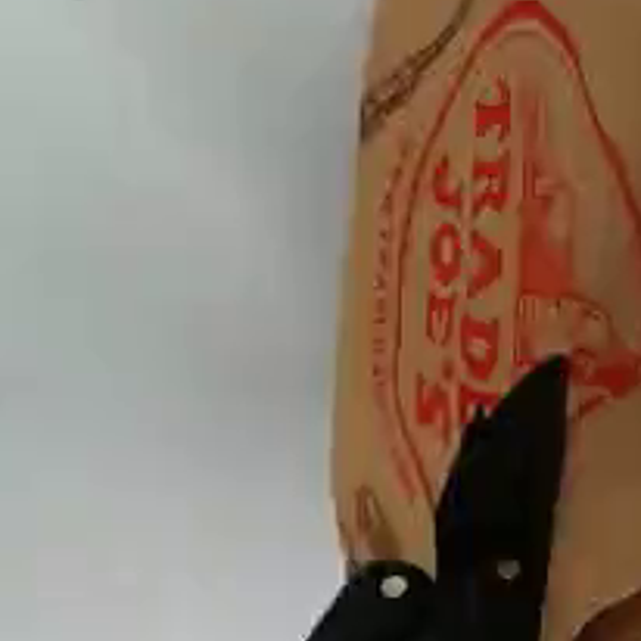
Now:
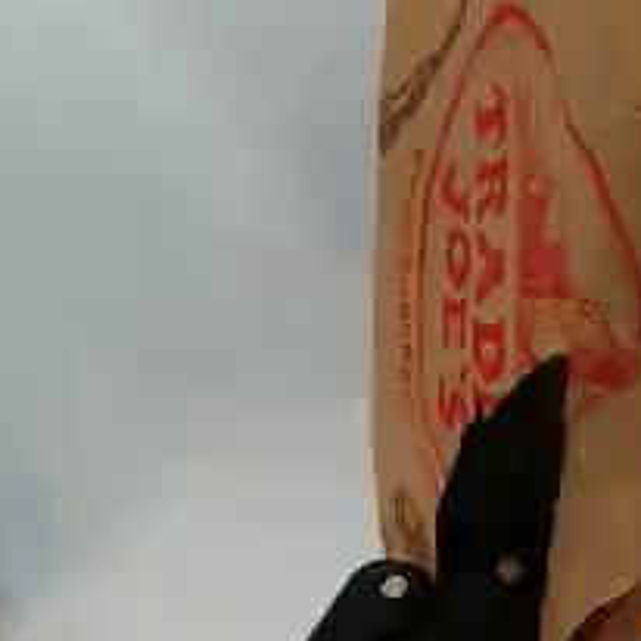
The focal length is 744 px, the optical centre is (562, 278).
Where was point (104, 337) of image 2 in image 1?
out of view
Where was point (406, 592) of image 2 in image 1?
on the gripper
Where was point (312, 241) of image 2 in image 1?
[45, 352]
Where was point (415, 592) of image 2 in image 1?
on the gripper
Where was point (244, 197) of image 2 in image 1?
out of view
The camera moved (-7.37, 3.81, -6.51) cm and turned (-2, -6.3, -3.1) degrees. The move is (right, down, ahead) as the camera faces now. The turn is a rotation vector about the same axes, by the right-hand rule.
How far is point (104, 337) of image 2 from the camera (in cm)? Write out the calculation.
Same point in image 1: out of view, so can't triangulate
Depth ≈ 52.2 cm
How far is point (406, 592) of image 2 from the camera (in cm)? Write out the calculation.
Same point in image 1: it moves with the camera, so can't triangulate
Depth ≈ 12.5 cm
